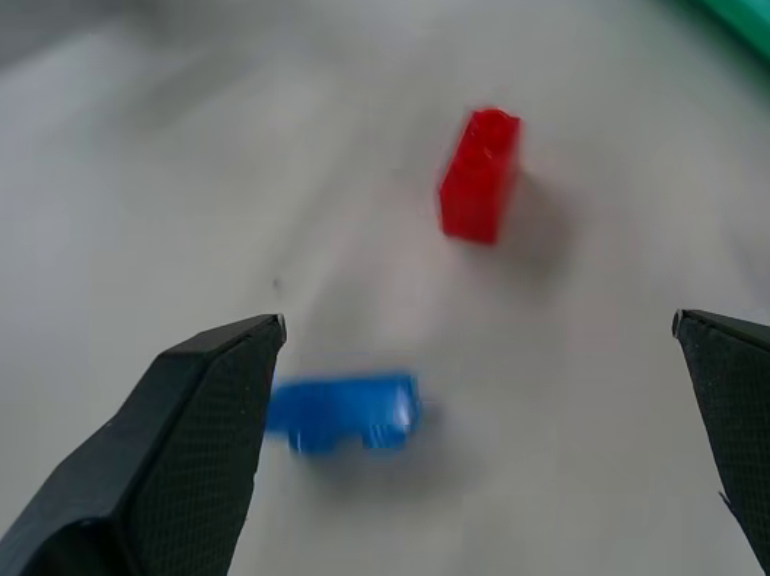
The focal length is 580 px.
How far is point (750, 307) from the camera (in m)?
0.14
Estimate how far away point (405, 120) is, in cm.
19.7
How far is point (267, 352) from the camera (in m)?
0.09
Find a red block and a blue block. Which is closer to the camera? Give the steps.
Red block: pixel (478, 184), depth ≈ 14.7 cm
Blue block: pixel (373, 409), depth ≈ 12.2 cm
Comparison: 12.2 < 14.7
Closer: blue block
